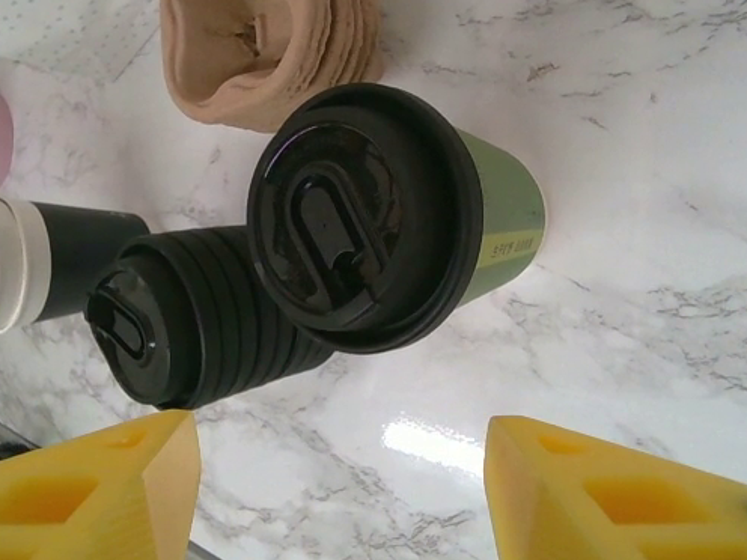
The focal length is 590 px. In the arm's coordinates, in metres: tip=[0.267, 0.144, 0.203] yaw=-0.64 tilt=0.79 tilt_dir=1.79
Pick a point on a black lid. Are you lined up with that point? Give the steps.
Black lid: pixel (139, 313)
Going straight down, the gripper lands at: (627, 319)
Offset right in the picture ≈ -0.184 m
Offset up in the picture ≈ 0.000 m
Picture right, in the arm's axes = (cos(yaw), sin(yaw)) = (cos(-0.64), sin(-0.64)) = (0.802, -0.597)
Picture up, in the arm's axes = (-sin(yaw), cos(yaw)) = (0.597, 0.802)
Move = offset right × picture right + offset up × picture up = -0.184 × (0.802, -0.597) + 0.000 × (0.597, 0.802) = (-0.148, 0.110) m
New position = tip + move = (0.267, 0.144) + (-0.148, 0.110) = (0.119, 0.254) m
Distance to move = √((-0.148)² + 0.110²) = 0.184 m
Lined up (within 0.02 m)? 0.184 ≥ 0.02, so no
